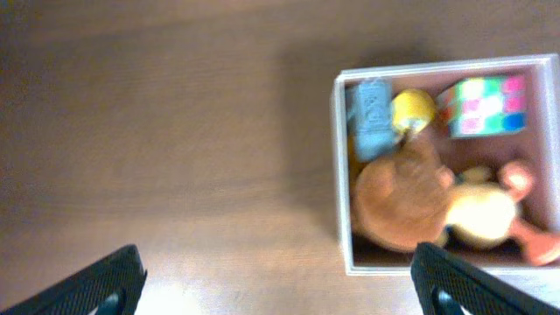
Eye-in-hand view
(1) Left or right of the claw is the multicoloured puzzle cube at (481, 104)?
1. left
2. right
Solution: 2
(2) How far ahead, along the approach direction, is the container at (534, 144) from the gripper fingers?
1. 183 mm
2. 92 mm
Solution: 1
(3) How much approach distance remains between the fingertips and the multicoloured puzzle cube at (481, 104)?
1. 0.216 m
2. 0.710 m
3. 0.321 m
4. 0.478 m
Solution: 1
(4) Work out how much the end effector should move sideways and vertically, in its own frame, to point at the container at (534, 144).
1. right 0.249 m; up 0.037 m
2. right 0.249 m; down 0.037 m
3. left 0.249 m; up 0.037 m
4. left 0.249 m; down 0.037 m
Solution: 2
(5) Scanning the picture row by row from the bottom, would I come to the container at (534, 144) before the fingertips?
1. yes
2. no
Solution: 2
